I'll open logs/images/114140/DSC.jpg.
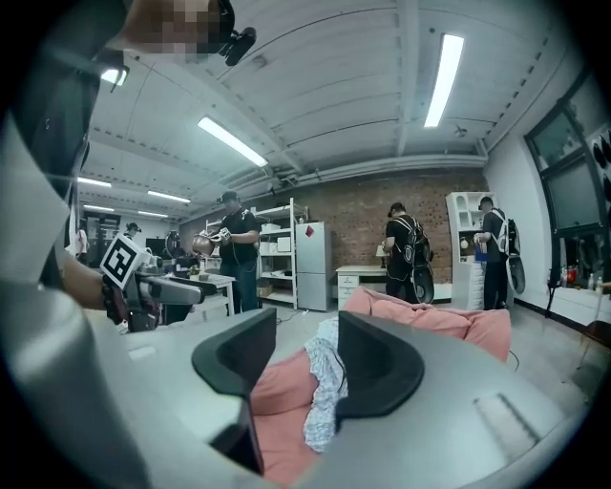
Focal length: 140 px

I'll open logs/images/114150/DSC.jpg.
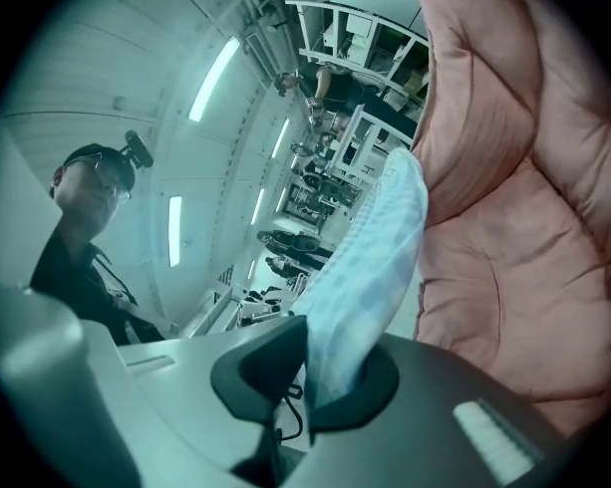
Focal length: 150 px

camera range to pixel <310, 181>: 2.93m.
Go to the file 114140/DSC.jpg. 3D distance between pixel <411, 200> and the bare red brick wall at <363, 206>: 0.90m.
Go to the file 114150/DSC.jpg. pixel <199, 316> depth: 3.25m.
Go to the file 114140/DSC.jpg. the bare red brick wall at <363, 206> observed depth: 2.56m.
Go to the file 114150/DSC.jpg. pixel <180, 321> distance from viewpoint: 2.85m.
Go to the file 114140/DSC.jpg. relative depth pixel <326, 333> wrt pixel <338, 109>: -0.96m.
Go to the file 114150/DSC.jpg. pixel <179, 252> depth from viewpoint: 2.06m.
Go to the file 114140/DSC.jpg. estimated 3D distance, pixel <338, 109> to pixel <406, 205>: 1.90m.
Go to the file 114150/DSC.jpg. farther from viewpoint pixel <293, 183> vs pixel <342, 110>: Pixel <293, 183>.
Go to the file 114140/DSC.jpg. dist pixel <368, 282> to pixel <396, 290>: 0.87m.
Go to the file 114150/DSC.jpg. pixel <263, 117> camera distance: 2.89m.
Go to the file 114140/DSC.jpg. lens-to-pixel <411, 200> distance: 2.21m.
